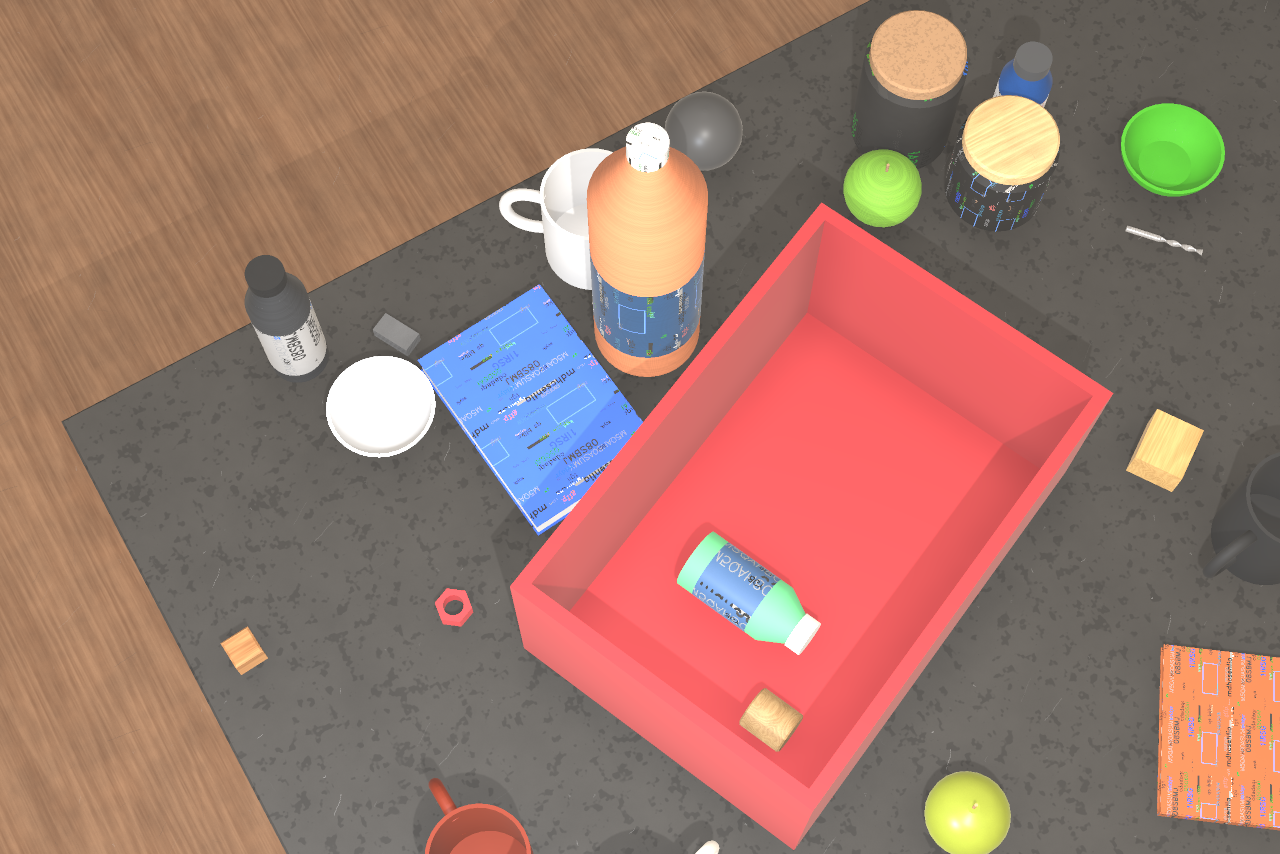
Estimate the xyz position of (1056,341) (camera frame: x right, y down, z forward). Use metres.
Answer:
(0.348, -0.071, 1.583)

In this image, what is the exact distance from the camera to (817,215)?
1.435 meters

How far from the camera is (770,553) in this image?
1.513 m

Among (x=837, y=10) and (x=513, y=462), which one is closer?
(x=513, y=462)

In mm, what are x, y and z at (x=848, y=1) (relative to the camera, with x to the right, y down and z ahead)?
(286, -584, 2599)

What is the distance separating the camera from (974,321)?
140.9cm

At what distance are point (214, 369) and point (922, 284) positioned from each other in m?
0.590

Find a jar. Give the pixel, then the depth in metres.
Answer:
(910, 86), 1.522 metres

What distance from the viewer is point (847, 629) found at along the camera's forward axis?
4.889ft

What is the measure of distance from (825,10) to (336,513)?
1.339m

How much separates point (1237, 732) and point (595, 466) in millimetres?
538

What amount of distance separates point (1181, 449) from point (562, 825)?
0.573 m

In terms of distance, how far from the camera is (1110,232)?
162.0 cm

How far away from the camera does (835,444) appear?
154.7 cm

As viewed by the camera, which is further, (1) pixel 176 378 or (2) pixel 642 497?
(1) pixel 176 378

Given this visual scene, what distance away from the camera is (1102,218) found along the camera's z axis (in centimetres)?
162.5

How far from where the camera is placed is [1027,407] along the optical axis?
4.807 feet

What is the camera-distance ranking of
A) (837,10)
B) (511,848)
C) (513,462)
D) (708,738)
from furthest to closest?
1. (837,10)
2. (513,462)
3. (511,848)
4. (708,738)
